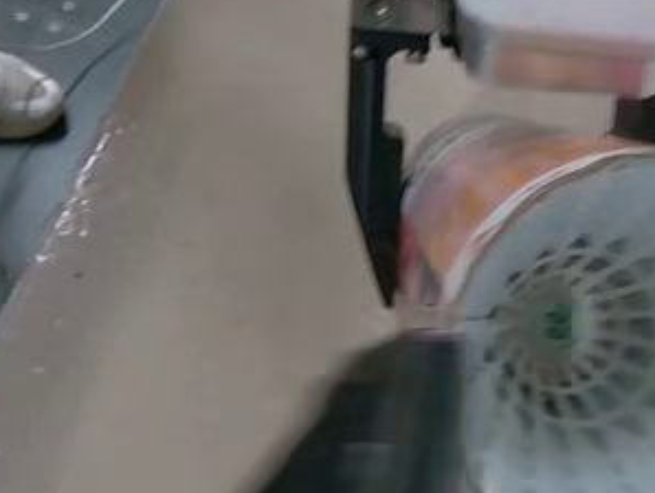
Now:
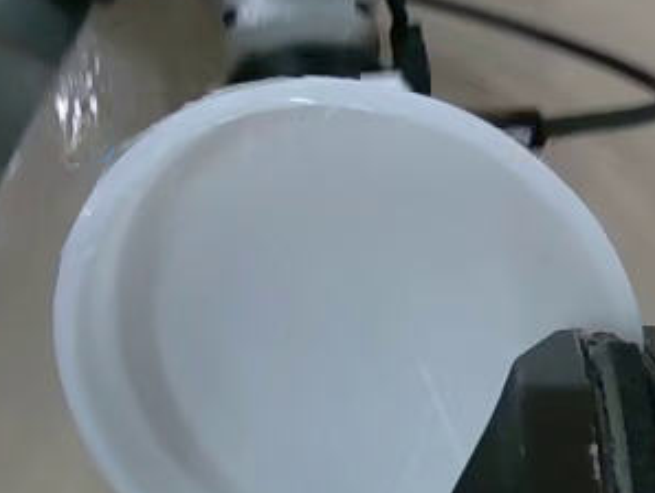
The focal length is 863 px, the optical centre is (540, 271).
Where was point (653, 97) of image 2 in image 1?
out of view
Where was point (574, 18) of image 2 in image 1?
hidden
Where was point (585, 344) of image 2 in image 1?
on the gripper
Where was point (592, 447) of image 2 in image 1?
on the gripper
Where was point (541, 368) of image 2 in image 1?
on the gripper
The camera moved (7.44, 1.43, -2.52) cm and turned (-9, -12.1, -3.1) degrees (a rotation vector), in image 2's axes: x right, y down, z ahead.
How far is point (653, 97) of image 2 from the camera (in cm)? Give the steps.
Match in image 1: out of view, so can't triangulate
Estimated depth ≈ 30.7 cm
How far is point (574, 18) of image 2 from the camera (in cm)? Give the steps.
Match in image 1: hidden, so can't triangulate
Estimated depth ≈ 31.1 cm
